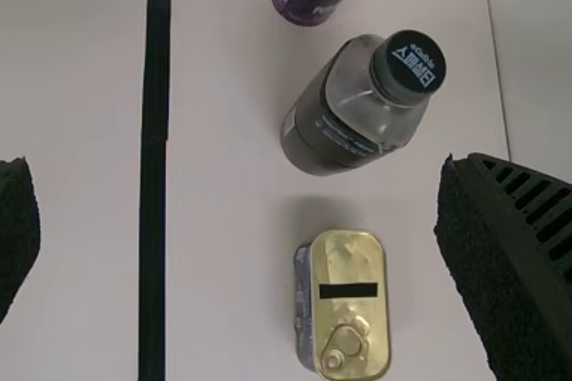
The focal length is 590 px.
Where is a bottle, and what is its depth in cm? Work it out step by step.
Position in the image: (360, 109)
Opposite edges: (324, 67), (407, 142)
Size in pixels = sqrt((407 - 324)**2 + (142 - 67)**2) = 112 px
Physical size ~ 6.9 cm
Depth = focal length * physical size / size in pixels = 590 * 6.9 / 112 = 36.3 cm
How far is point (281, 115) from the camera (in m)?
0.472
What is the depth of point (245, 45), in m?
0.480
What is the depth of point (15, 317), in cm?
38.0
